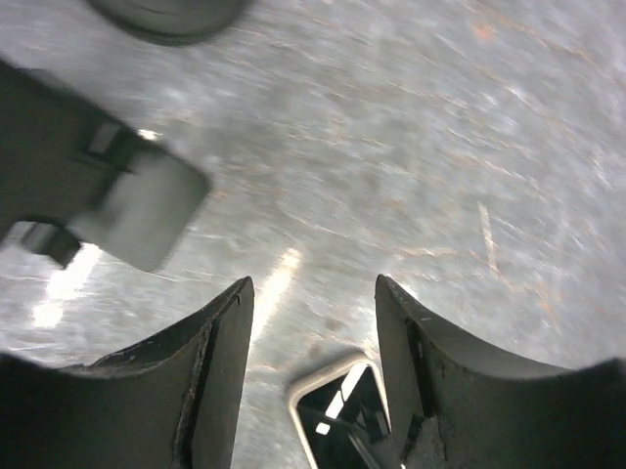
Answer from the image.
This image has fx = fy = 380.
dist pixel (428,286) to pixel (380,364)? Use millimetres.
Roughly 77 mm.
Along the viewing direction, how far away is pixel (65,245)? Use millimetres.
It's roughly 169 mm from the lens.
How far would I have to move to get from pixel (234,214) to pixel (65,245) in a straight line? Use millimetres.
Close to 106 mm.
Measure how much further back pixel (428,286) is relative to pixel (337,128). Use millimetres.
About 53 mm further away.
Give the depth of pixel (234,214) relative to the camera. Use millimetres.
Roughly 256 mm.
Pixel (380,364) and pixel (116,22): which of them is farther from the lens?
I'd go with pixel (380,364).
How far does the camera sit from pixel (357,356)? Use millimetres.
305 mm.
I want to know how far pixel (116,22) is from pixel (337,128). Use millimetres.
Around 144 mm.
